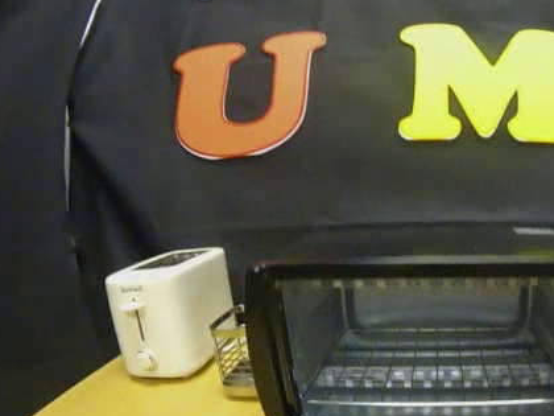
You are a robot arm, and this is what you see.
**Question:** Find the distance between the oven at (457, 332) and the camera.
**Answer:** 45.8 centimetres

**Question:** Taking depth into account, what's the distance between the oven at (457, 332) and point (517, 196)?
**Answer:** 32.2 centimetres

**Question:** Work out how far point (379, 102) is from the camera's viewpoint.
**Answer:** 72.5 centimetres

